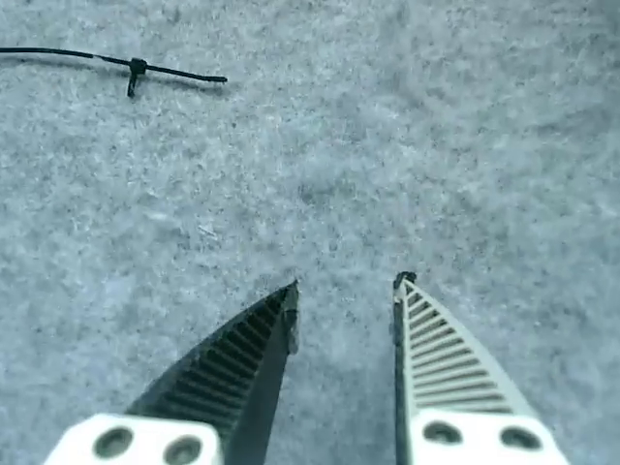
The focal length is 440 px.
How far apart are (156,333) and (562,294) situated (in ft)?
0.428

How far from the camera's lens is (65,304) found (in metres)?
0.152

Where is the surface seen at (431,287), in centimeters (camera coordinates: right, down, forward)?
(3.9, 1.8, 14.0)

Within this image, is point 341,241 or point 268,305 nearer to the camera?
point 268,305

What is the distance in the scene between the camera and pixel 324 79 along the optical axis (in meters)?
0.155

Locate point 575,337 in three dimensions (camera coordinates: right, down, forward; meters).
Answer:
(0.081, 0.032, 0.133)

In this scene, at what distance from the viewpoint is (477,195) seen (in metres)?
0.143

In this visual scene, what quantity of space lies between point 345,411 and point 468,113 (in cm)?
10.5

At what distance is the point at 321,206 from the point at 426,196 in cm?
3.5

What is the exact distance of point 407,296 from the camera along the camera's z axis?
12.4 cm

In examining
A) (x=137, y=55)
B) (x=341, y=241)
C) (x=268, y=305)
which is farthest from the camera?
(x=137, y=55)

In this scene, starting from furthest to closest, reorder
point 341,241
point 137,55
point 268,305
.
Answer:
point 137,55, point 341,241, point 268,305

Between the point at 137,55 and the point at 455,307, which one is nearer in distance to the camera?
the point at 455,307

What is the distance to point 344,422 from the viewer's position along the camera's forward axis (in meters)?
0.136

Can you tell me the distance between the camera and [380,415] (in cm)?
13.5

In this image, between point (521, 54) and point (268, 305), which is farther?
point (521, 54)

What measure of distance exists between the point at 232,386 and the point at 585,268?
0.112 m

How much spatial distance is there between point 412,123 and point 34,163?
138 mm

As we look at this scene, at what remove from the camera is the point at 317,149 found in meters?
0.151

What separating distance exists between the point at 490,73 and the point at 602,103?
0.121 feet

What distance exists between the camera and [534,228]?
0.140 meters

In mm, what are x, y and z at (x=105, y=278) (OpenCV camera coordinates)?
(-71, 16, 152)

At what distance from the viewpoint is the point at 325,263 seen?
0.474ft
